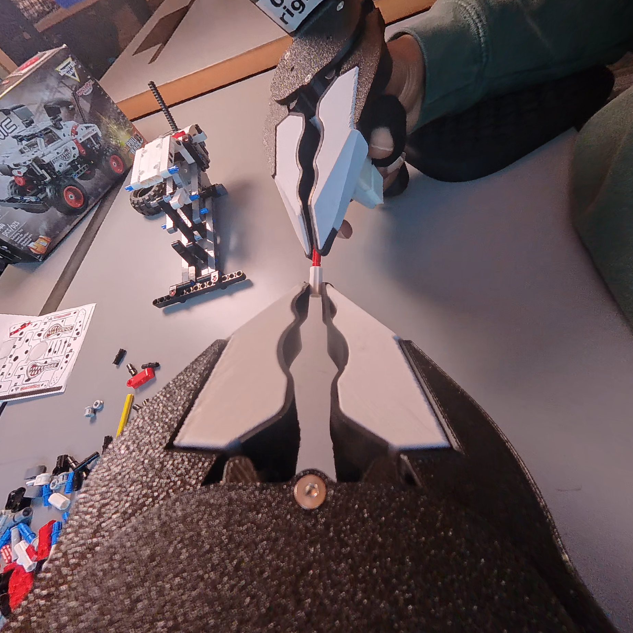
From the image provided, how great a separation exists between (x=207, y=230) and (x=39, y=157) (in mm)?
297

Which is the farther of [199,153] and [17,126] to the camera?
[17,126]

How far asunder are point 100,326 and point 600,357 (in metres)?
0.438

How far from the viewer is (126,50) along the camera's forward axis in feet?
2.416

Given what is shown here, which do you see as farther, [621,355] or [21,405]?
[21,405]

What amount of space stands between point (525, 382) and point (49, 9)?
11.910 feet

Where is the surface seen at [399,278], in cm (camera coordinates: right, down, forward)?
(6.9, -3.2, 22.9)

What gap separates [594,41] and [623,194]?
0.565 feet

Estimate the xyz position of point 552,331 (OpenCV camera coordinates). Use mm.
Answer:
(153, 9, 177)

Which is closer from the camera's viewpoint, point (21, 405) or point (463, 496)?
point (463, 496)

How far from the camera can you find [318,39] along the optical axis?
0.172 m

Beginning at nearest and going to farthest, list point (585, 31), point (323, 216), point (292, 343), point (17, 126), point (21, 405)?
point (292, 343), point (323, 216), point (585, 31), point (21, 405), point (17, 126)

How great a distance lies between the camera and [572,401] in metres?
0.158

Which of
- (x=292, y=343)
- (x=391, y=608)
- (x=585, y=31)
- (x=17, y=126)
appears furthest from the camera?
(x=17, y=126)

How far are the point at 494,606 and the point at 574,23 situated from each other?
0.371 metres

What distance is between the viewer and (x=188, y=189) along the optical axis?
304 mm

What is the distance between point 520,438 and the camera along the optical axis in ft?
0.518

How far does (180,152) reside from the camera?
30.7 centimetres

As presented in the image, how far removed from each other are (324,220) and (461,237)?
14.2 centimetres

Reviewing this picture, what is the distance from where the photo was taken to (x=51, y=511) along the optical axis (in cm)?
22.5

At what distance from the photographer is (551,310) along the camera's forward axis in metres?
0.183

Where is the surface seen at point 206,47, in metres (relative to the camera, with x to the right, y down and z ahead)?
(-0.217, -0.535, 0.551)

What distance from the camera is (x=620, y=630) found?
0.387 feet
